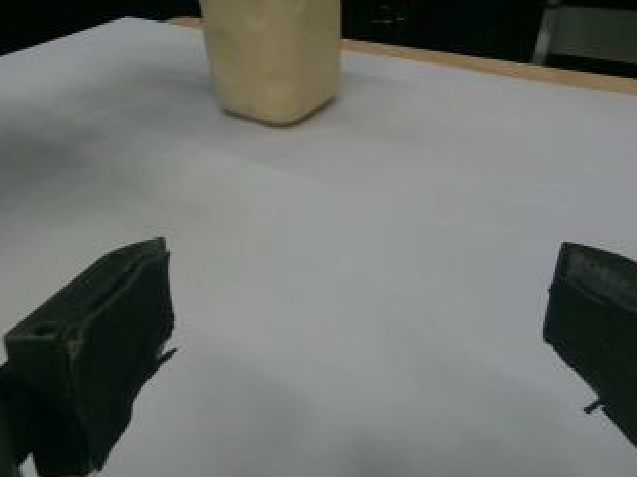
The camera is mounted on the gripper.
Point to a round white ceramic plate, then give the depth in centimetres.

This image doesn't seem to have a round white ceramic plate in it.

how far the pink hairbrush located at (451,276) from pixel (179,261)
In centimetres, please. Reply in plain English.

I can't find the pink hairbrush in this picture.

how far away is the cream cup located at (275,56) from the camera in this shot
In centimetres, please. Reply in plain English.

Roughly 29.8 cm.

Range to pixel (175,119) (centimetres)? Reply in plain English.

The depth is 35.8 cm.

As seen in the photo, which lies farther from the camera: pixel (400,363) or pixel (478,144)? Reply in plain English.

Pixel (478,144) sits farther back.

